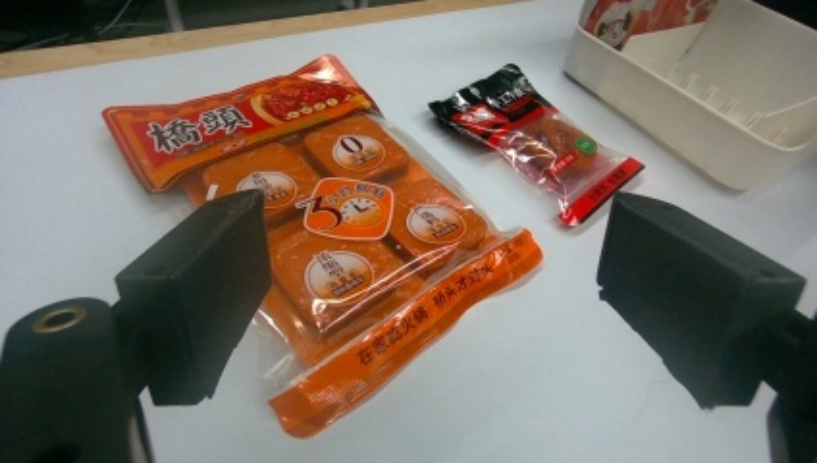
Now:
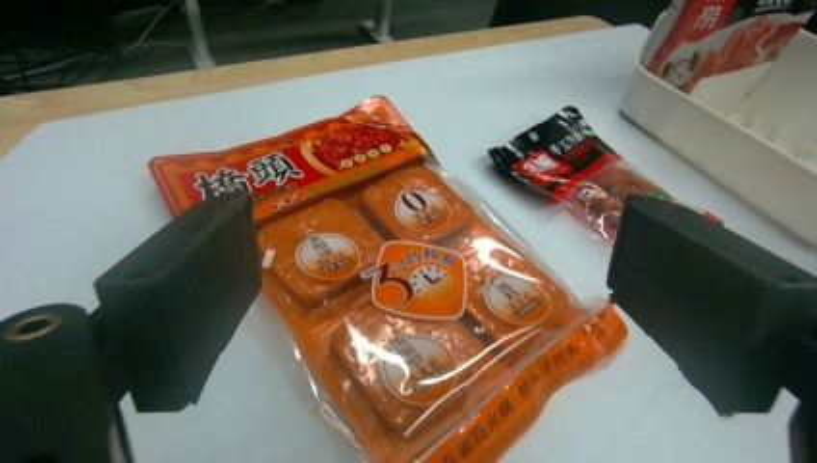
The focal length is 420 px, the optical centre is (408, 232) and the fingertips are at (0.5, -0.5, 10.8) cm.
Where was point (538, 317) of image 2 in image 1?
[454, 238]
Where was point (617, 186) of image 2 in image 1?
[547, 134]
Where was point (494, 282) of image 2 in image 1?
[418, 211]
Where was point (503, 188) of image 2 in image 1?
[443, 137]
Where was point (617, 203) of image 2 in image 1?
[544, 149]
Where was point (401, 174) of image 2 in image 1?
[343, 123]
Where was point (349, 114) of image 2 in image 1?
[300, 72]
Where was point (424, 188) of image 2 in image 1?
[363, 134]
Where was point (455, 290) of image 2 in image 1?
[381, 217]
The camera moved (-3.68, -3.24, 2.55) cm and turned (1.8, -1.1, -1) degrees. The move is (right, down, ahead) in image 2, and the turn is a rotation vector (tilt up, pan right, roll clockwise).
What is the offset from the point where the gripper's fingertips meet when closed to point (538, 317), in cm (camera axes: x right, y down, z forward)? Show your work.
Match in image 1: (454, 238)
Lens distortion: small
Without the rotation = (454, 238) rotated by (-1.8, 1.1, 1) degrees = (462, 252)
Shift in x = 462 - 538 = -76 px
Pixels from centre = 462 - 408 = 54 px
Depth = (focal length * move right - pixels from centre * move ahead) / shift = (420 * (-3.68) - 54 * 2.55) / (-76) = (-1545.6 - 137.7) / (-76) = -1683.3 / (-76) = 22.1 cm
Right of the camera = (x - centre x) * depth / focal length = (538 - 408) * 22.1 / 420 = 6.8 cm
Down from the camera = (y - centre y) * depth / focal length = (317 - 232) * 22.1 / 420 = 4.5 cm
From the fingertips = (right, down, depth) - fingertips = (6.8, 4.5, 22.1) - (0.5, -0.5, 10.8) = (6.3, 5.0, 11.3) cm
Between the fingers? no
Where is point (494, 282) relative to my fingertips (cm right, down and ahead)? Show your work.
Match in image 1: (418, 211)
Lens distortion: small
Without the rotation = (418, 211) rotated by (-1.8, 1.1, 1) degrees = (426, 224)
Shift in x = 426 - 494 = -68 px
Pixels from centre = 426 - 408 = 18 px
Depth = (focal length * move right - pixels from centre * move ahead) / shift = (420 * (-3.68) - 18 * 2.55) / (-68) = (-1545.6 - 45.9) / (-68) = -1591.5 / (-68) = 23.4 cm
Right of the camera = (x - centre x) * depth / focal length = (494 - 408) * 23.4 / 420 = 4.8 cm
Down from the camera = (y - centre y) * depth / focal length = (282 - 232) * 23.4 / 420 = 2.8 cm
From the fingertips = (right, down, depth) - fingertips = (4.8, 2.8, 23.4) - (0.5, -0.5, 10.8) = (4.3, 3.3, 12.6) cm
Between the fingers? no
